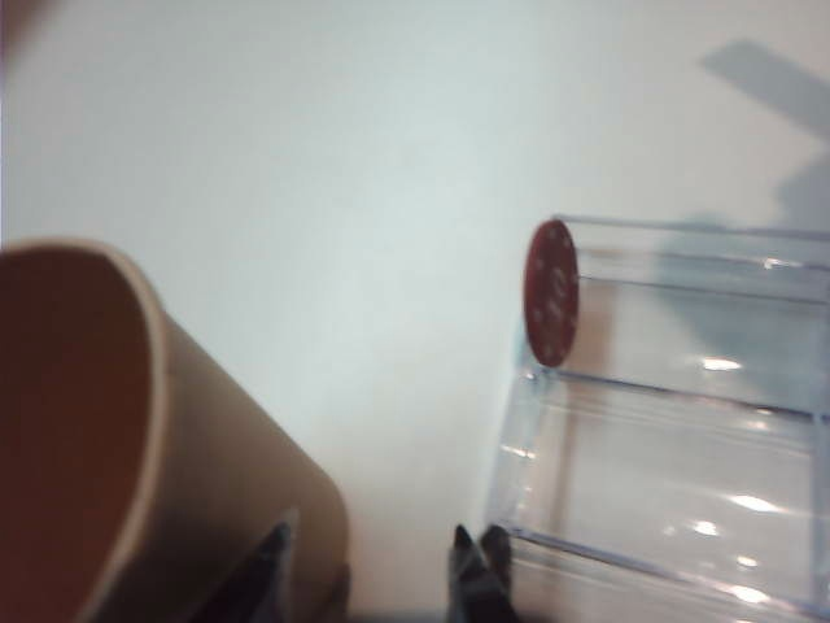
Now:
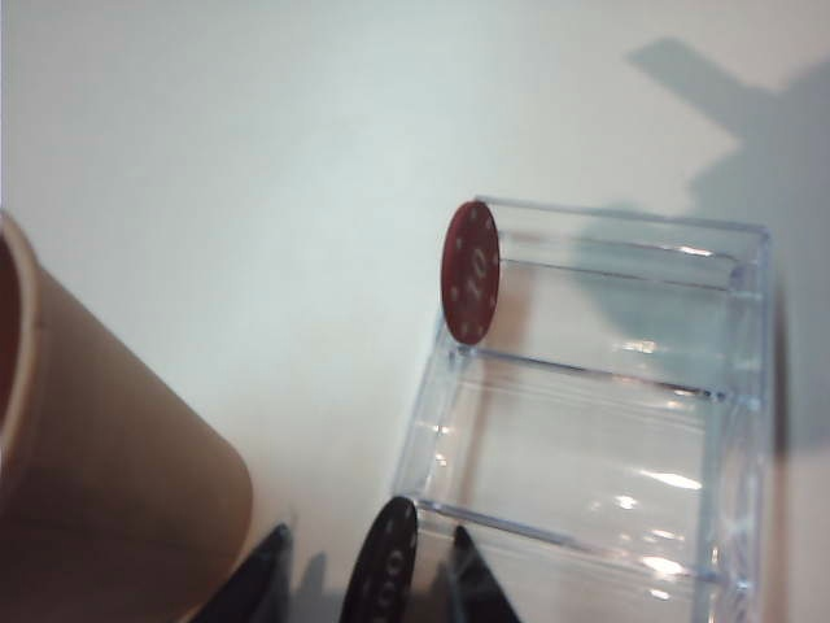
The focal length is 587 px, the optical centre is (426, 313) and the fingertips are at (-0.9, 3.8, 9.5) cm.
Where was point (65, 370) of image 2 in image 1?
[192, 414]
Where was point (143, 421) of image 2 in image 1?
[254, 454]
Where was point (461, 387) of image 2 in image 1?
[545, 410]
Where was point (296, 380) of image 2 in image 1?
[381, 404]
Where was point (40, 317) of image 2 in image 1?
[170, 364]
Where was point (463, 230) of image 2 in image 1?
[543, 251]
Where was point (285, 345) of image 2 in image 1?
[369, 368]
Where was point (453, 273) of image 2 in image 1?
[534, 294]
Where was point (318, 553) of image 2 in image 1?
[414, 580]
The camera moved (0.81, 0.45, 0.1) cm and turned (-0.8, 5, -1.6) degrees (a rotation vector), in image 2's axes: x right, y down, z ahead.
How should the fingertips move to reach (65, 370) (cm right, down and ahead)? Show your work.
Match in image 1: (192, 414)
Lens distortion: small
With the camera's turn undone = (192, 414) rotated by (0.8, -5, 1.6) degrees = (128, 402)
Disparity in x = 128 − 65 = 63 px
Pixels from centre = 128 − 426 = -298 px
Depth = (focal length × move right − pixels from centre × move ahead) ÷ disparity = (587 × 0.81 − (-298) × 0.1) ÷ 63 = (475.47 − (-29.8)) ÷ 63 = 505.27 ÷ 63 = 8.0 cm
Right of the camera = (x − centre x) × depth ÷ focal length = (65 − 426) × 8.0 ÷ 587 = -4.9 cm
Down from the camera = (y − centre y) × depth ÷ focal length = (370 − 313) × 8.0 ÷ 587 = 0.8 cm
From the fingertips = (right, down, depth) − fingertips = (-4.9, 0.8, 8.0) − (-0.9, 3.8, 9.5) = (-4.0, -3.0, -1.5) cm
Between the fingers? no
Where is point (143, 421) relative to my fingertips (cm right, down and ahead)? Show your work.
Match in image 1: (254, 454)
Lens distortion: small
With the camera's turn undone = (254, 454) rotated by (0.8, -5, 1.6) degrees = (194, 444)
Disparity in x = 194 − 143 = 51 px
Pixels from centre = 194 − 426 = -232 px
Depth = (focal length × move right − pixels from centre × move ahead) ÷ disparity = (587 × 0.81 − (-232) × 0.1) ÷ 51 = (475.47 − (-23.2)) ÷ 51 = 498.67 ÷ 51 = 9.8 cm
Right of the camera = (x − centre x) × depth ÷ focal length = (143 − 426) × 9.8 ÷ 587 = -4.7 cm
Down from the camera = (y − centre y) × depth ÷ focal length = (421 − 313) × 9.8 ÷ 587 = 1.8 cm
From the fingertips = (right, down, depth) − fingertips = (-4.7, 1.8, 9.8) − (-0.9, 3.8, 9.5) = (-3.8, -2.0, 0.3) cm
Between the fingers? maybe
